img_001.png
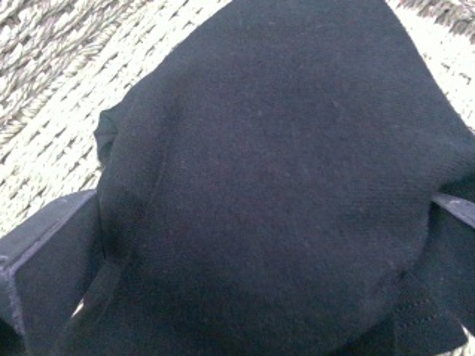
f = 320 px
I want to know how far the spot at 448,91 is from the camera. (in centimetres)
16.6 cm
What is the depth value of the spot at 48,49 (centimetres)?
14.5 cm
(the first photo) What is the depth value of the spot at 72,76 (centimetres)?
16.3 cm
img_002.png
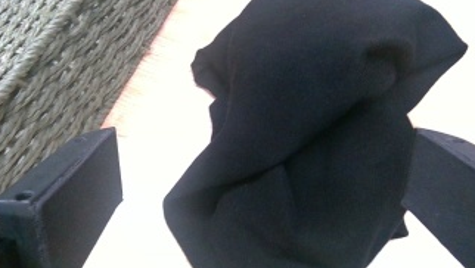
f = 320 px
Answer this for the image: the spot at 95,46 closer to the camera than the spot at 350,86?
No
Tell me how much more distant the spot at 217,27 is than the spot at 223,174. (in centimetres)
9.5 cm
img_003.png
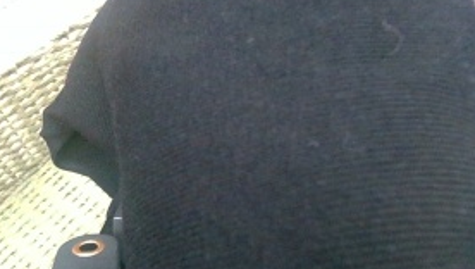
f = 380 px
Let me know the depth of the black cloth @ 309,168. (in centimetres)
6.0 cm
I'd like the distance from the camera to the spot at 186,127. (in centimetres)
6.7 cm
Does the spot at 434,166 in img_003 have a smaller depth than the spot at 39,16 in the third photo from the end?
Yes
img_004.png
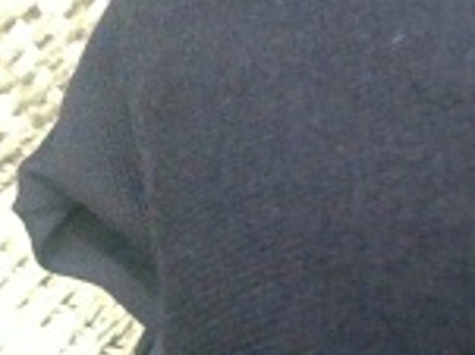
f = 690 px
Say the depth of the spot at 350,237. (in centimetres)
6.1 cm
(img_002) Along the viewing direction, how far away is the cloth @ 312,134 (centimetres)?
12.8 cm
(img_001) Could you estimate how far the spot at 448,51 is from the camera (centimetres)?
17.3 cm
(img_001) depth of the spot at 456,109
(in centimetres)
16.3 cm
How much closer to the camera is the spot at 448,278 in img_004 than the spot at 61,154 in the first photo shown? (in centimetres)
9.4 cm
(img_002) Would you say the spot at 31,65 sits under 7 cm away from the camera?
No
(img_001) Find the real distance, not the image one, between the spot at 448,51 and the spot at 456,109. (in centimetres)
3.4 cm
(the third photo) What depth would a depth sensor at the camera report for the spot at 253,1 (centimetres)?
7.5 cm
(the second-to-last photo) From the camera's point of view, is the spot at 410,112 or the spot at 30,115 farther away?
The spot at 30,115
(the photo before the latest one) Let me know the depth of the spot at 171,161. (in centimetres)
6.6 cm
